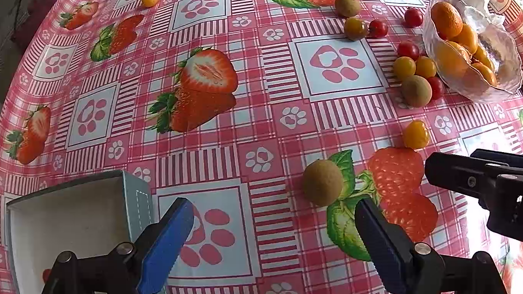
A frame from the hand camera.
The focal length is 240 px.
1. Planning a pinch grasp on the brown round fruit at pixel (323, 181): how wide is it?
0.024 m
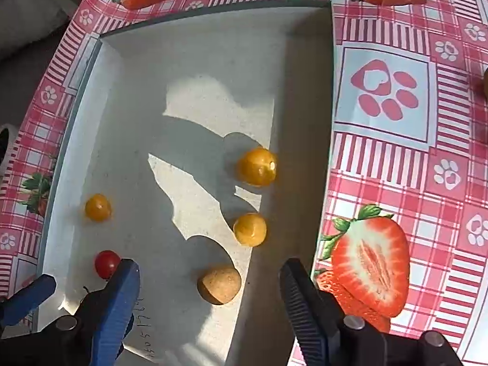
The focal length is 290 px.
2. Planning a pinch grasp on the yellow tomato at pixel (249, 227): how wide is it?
0.019 m
